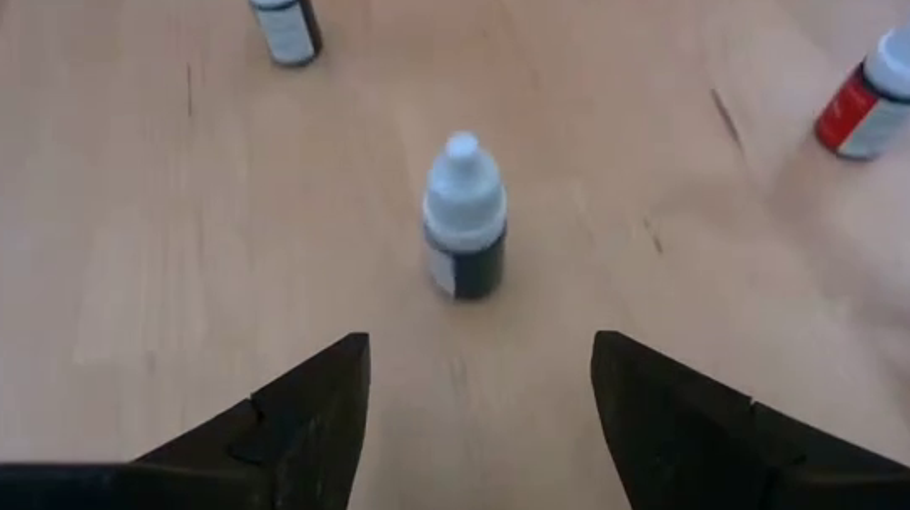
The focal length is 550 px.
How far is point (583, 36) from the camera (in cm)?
18.5
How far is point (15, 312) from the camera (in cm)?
14.3
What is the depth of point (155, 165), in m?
0.166
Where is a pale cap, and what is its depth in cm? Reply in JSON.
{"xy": [464, 222], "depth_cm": 11.2}
